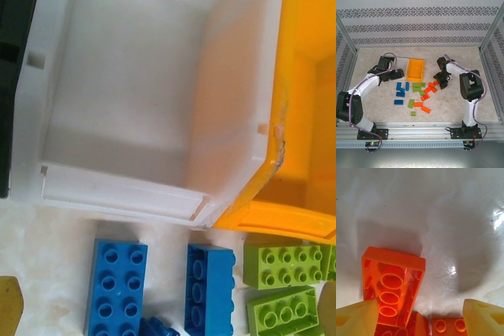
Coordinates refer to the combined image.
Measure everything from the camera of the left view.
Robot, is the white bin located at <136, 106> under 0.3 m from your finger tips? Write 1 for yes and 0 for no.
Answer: 1
